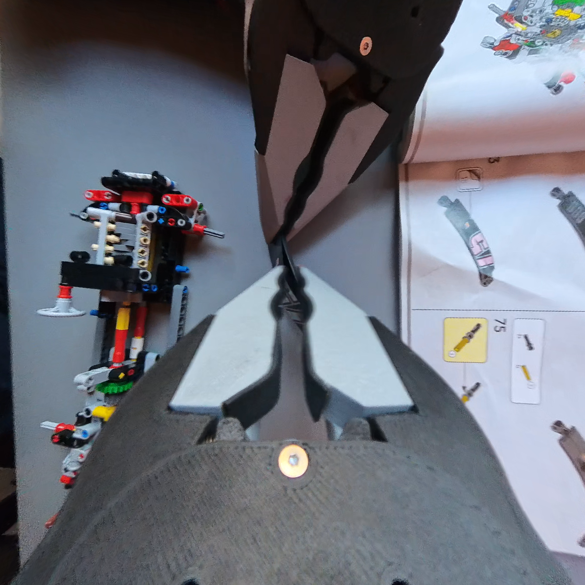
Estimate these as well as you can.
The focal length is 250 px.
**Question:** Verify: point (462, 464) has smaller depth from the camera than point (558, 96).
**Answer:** yes

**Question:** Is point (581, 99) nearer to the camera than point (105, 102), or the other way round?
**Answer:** point (581, 99)

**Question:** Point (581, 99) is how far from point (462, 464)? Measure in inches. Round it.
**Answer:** 8

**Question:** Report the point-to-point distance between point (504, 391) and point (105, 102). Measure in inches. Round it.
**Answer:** 15

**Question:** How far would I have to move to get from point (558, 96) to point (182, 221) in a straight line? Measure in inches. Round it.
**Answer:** 9

